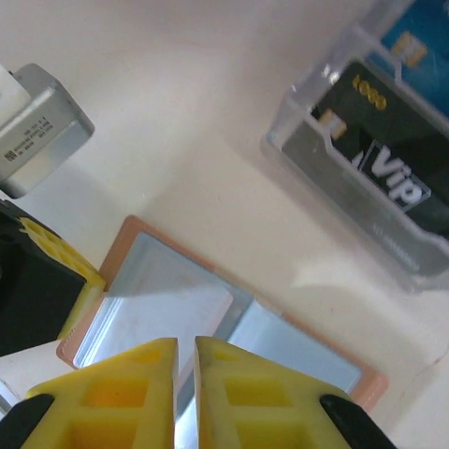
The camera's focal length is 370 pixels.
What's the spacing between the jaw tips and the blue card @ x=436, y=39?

About 13.8 centimeters straight-line.

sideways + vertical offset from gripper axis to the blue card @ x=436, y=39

Move the gripper 8.8 centimeters to the right and 7.3 centimeters up.

